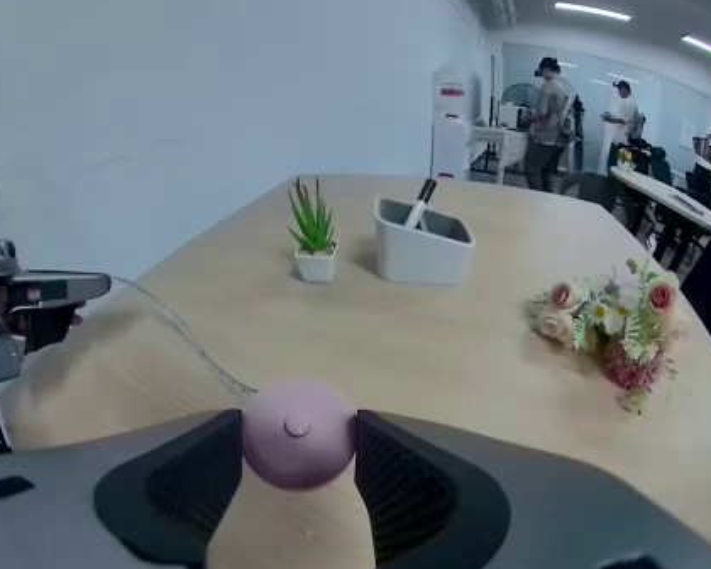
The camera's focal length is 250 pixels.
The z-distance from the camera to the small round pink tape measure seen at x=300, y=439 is 10 cm.
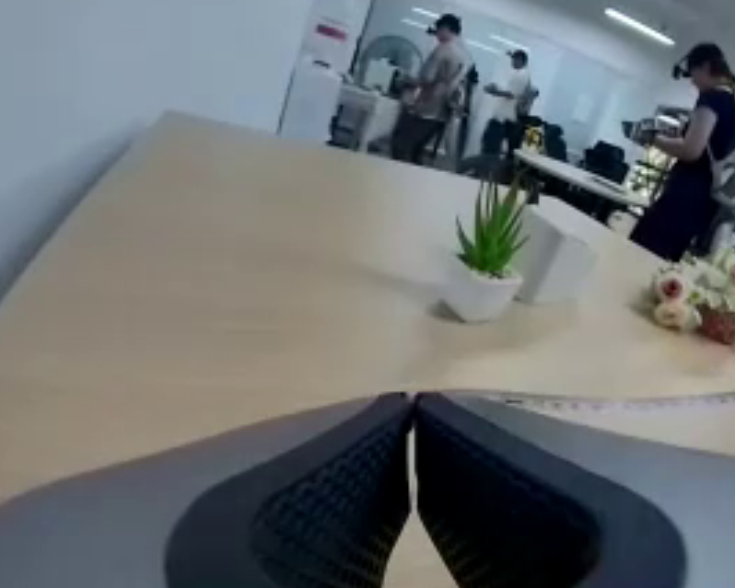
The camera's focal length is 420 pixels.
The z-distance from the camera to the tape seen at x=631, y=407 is 30 cm.
